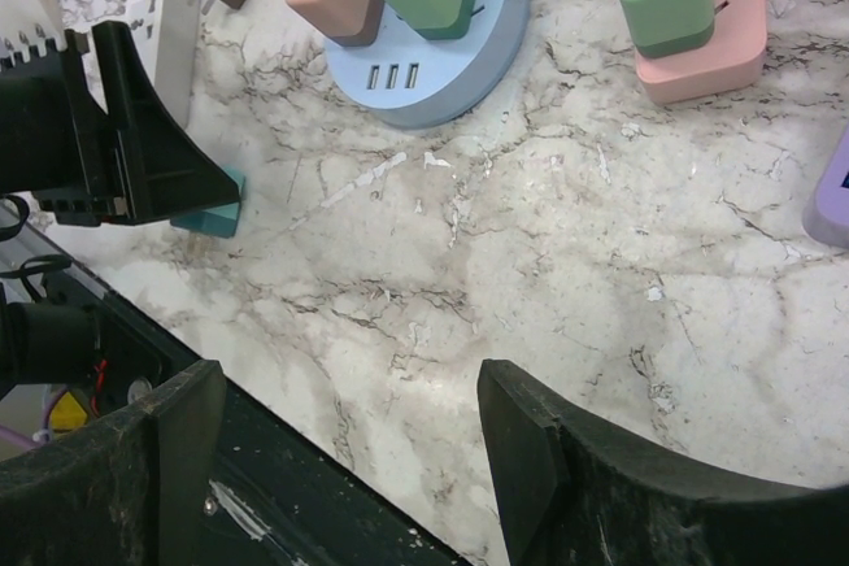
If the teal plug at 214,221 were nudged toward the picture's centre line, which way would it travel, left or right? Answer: right
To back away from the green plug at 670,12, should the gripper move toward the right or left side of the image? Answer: left
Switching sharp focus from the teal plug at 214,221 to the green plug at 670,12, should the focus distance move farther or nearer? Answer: nearer
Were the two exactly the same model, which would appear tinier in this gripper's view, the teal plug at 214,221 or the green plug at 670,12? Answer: the teal plug
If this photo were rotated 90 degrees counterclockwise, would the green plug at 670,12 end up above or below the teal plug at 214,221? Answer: above
